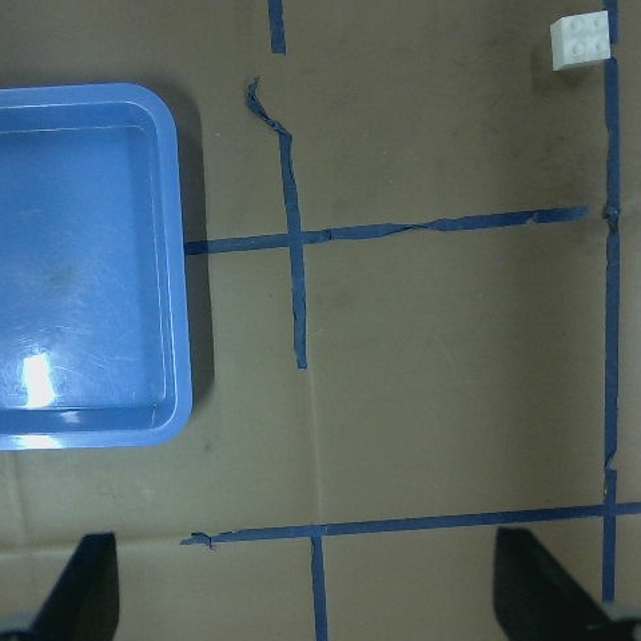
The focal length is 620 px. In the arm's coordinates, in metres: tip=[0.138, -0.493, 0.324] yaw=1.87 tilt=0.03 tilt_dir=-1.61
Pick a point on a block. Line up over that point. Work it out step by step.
Block: pixel (578, 36)
Spot straight below the gripper: (286, 352)
Error right in the image ~ 0.206 m
Error up in the image ~ 0.220 m
Image right, in the arm's axes = (cos(yaw), sin(yaw)) = (cos(1.87), sin(1.87)) = (-0.295, 0.956)
Image up, in the arm's axes = (-sin(yaw), cos(yaw)) = (-0.956, -0.295)
Move = error right * image right + error up * image up = 0.206 * (-0.295, 0.956) + 0.220 * (-0.956, -0.295) = (-0.271, 0.132) m
Target = tip + move = (0.138, -0.493) + (-0.271, 0.132) = (-0.133, -0.361) m
Length of the move = sqrt((-0.271)**2 + 0.132**2) = 0.301 m
Already lined up (within 0.02 m)? 0.301 >= 0.02, so no
